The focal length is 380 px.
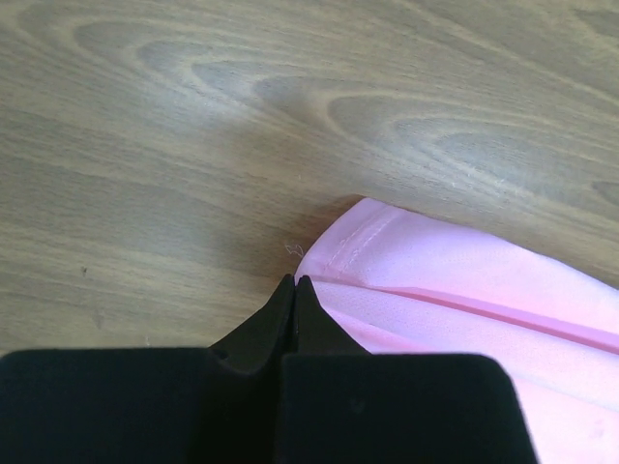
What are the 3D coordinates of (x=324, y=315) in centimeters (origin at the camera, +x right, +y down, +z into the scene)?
(0.3, 2.1, 10.0)

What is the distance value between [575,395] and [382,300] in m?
0.145

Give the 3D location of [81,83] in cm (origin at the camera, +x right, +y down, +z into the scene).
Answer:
(-10.1, -6.7, 16.3)

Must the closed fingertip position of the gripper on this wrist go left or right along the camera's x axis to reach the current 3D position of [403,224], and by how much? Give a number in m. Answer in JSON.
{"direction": "right", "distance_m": 0.053}

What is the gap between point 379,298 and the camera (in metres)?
0.197

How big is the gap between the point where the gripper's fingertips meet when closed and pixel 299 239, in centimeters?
4.7

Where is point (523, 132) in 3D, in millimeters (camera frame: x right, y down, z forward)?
(109, -54, 193)

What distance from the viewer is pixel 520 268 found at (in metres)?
0.206

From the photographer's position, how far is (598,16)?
18.3 centimetres

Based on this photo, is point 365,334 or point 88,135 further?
point 365,334

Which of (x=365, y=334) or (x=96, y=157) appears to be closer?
(x=96, y=157)

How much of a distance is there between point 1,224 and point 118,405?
0.194 meters

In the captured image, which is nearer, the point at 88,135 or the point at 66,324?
the point at 88,135

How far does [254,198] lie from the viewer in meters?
0.185

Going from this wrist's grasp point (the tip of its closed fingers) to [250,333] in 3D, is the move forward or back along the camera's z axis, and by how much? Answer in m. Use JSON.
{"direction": "back", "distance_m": 0.062}

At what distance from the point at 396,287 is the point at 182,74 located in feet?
0.478

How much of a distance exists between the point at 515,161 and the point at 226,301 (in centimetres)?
16.7

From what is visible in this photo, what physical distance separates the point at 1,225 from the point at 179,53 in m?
0.115

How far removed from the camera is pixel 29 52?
0.158 m

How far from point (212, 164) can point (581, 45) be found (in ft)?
0.625

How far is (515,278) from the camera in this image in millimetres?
206

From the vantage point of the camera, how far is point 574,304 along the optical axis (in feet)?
0.698

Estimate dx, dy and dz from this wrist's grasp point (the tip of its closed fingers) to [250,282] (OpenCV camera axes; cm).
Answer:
(-2.6, 0.7, 4.7)

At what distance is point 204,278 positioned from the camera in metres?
0.193

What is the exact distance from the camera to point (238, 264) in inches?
7.60
